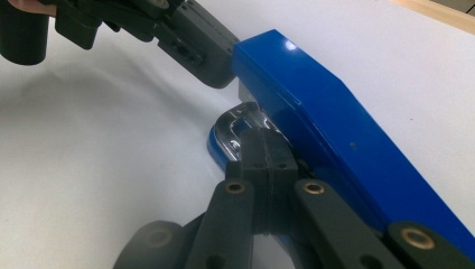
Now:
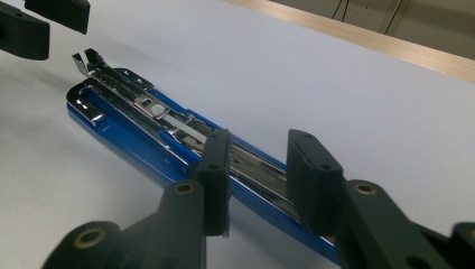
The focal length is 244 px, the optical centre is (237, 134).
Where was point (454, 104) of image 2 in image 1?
out of view
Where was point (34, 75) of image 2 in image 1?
[161, 75]
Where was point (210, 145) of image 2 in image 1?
on the gripper
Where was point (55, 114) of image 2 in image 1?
[190, 145]
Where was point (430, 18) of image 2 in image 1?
out of view
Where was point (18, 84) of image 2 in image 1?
[144, 86]
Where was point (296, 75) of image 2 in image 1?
out of view
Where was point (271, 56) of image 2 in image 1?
out of view
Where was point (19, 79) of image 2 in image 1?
[145, 77]
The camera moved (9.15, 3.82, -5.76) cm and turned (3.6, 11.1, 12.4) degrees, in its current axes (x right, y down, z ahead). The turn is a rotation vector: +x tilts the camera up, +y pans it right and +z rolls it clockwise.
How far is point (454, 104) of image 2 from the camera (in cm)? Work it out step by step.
Match in image 1: out of view, so can't triangulate
Depth by eye ≈ 20.7 cm
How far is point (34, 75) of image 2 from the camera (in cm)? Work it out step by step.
Match in image 1: (161, 75)
Lens distortion: small
Corrected for the turn = (161, 75) rotated by (-3.6, -11.1, -12.4) degrees = (96, 111)
Shift in x = 96 - 34 = 62 px
Pixels from centre = 96 - 237 = -141 px
Depth = (focal length × move right - pixels from centre × move ahead) / shift = (244 × 9.15 - (-141) × (-5.76)) / 62 = (2232.6 - 812.16) / 62 = 1420.44 / 62 = 22.9 cm
